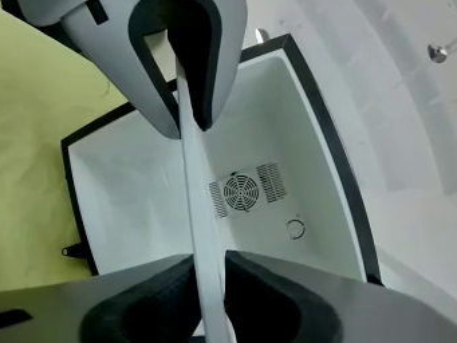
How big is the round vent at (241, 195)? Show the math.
Actual size ~ 8.2 cm
Endpoints: (241, 174), (241, 209)
Size in pixels = 209 - 174 = 35 px
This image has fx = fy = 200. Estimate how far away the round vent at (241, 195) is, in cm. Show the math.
Depth = focal length * actual size / size in pixels = 200 * 8.2 / 35 = 46.9 cm
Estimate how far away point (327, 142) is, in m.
0.25
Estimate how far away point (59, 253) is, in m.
0.28
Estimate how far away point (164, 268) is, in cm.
8.7
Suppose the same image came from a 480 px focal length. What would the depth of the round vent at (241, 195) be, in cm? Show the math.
Depth = focal length * actual size / size in pixels = 480 * 8.2 / 35 = 112.5 cm
